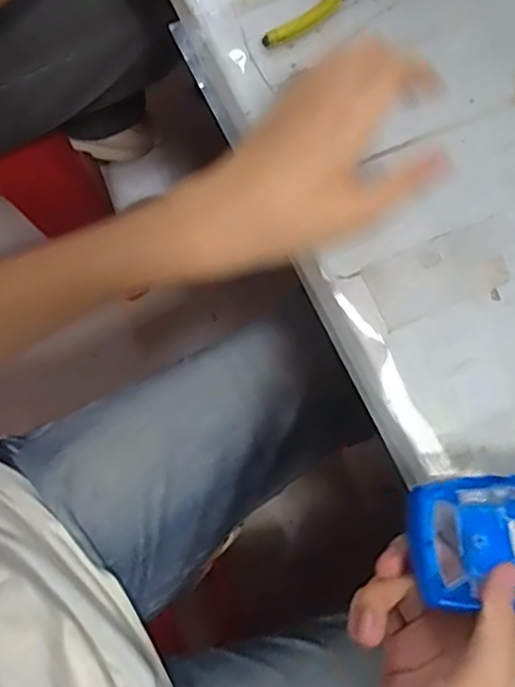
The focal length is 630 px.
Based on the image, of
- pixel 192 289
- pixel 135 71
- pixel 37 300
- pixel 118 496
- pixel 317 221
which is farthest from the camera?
pixel 192 289

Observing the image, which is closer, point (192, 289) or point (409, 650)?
point (409, 650)

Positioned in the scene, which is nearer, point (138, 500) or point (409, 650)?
point (409, 650)

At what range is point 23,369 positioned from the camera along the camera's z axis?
108.3cm

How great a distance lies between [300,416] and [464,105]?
28.6 cm

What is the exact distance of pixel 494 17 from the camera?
38.5cm

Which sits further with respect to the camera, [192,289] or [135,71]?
[192,289]

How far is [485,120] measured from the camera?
1.201ft

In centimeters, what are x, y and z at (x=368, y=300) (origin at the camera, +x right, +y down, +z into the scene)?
(6.2, -2.5, 34.5)

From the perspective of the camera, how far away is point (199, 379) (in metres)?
0.53

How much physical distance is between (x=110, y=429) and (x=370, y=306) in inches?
10.35

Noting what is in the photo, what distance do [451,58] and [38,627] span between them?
0.44m

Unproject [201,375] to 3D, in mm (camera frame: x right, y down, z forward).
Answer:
(-46, 24, 531)

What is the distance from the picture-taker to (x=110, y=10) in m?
0.54

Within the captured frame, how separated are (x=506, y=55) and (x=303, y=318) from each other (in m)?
0.25

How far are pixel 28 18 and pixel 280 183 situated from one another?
396 millimetres

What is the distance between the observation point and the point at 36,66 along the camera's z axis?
0.54 metres

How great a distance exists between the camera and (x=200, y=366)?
537 mm

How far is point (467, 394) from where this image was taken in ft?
1.09

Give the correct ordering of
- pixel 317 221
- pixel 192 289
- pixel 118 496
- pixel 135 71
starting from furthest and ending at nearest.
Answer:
pixel 192 289
pixel 135 71
pixel 118 496
pixel 317 221

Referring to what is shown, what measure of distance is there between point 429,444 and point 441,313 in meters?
0.07

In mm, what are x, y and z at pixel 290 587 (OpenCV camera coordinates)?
(53, 363, 1000)

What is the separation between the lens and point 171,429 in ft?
1.71
